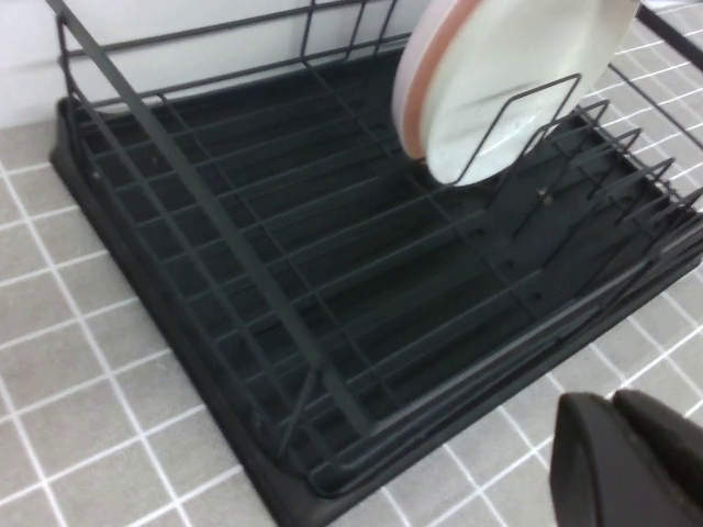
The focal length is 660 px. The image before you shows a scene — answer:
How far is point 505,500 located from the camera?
14.46 inches

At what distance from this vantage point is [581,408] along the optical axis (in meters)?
0.103

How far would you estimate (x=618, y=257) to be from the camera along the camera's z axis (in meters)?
0.489

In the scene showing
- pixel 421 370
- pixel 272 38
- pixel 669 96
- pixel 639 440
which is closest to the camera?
pixel 639 440

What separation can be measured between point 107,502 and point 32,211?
190 mm

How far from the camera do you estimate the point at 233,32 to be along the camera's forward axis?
0.470 metres

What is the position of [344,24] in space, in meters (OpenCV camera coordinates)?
(-0.003, -0.193, 0.518)

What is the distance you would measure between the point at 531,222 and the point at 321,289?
0.181 meters

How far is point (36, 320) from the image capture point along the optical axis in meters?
0.365

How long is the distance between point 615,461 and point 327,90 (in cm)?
46.5

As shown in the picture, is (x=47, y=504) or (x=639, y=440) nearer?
(x=639, y=440)

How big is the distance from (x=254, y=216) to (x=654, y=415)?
34.9 centimetres

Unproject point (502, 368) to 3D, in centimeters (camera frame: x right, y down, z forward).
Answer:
(9.2, 5.7, 39.5)

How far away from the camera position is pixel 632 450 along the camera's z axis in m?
0.089

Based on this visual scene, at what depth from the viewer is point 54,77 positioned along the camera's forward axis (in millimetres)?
432

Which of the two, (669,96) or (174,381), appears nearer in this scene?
(174,381)

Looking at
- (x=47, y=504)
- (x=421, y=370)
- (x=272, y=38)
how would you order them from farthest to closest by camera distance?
(x=272, y=38)
(x=421, y=370)
(x=47, y=504)

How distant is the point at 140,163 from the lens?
16.96 inches

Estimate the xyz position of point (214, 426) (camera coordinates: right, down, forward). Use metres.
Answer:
(-0.070, 0.081, 0.351)

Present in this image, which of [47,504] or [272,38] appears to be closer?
[47,504]

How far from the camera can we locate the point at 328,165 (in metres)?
0.475

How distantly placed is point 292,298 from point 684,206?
333mm

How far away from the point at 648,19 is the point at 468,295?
0.259 metres
